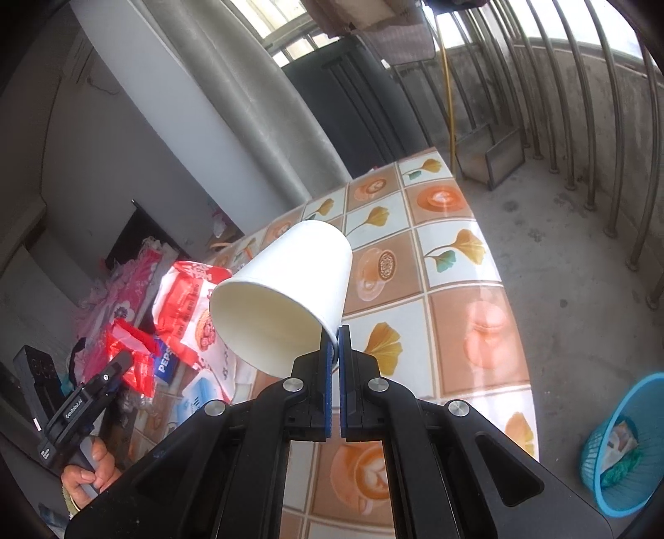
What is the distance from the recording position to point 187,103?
62.7cm

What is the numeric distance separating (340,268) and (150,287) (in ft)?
6.896

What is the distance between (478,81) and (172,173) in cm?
200.5

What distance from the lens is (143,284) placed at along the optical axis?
155.7cm

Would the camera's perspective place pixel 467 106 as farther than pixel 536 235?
Yes

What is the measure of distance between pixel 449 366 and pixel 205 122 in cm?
97.0

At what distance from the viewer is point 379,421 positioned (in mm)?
68

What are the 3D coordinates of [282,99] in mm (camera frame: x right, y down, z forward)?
(-182, -549, 655)

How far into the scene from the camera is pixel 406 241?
0.894 ft

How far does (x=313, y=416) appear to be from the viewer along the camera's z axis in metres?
0.069

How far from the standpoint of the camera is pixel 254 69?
585mm

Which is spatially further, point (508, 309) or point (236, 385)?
point (236, 385)

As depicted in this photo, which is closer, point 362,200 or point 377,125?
point 362,200

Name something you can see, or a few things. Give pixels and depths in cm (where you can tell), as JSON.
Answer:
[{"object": "white paper cup", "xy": [291, 290], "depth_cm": 10.3}, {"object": "blue plastic waste basket", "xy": [623, 448]}]

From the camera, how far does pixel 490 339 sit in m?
0.164

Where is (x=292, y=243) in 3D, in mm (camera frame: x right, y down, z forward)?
(-26, -16, 135)

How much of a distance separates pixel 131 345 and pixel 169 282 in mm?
124

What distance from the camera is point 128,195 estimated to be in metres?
1.536
